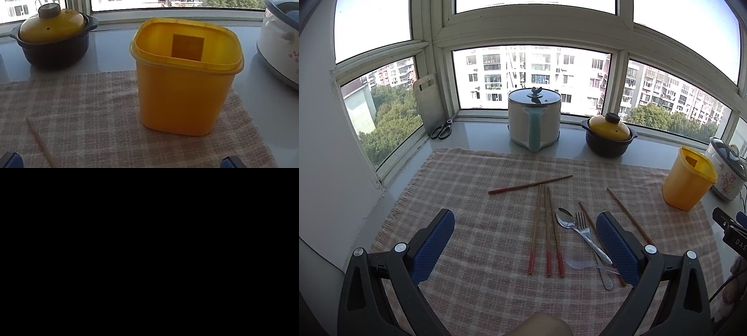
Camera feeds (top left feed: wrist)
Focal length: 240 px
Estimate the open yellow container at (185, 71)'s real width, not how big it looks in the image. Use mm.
It measures about 122 millimetres.
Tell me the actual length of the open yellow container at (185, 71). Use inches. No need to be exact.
Approximately 7 inches.
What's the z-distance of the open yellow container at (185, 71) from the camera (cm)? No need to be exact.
Roughly 26 centimetres from the viewpoint.
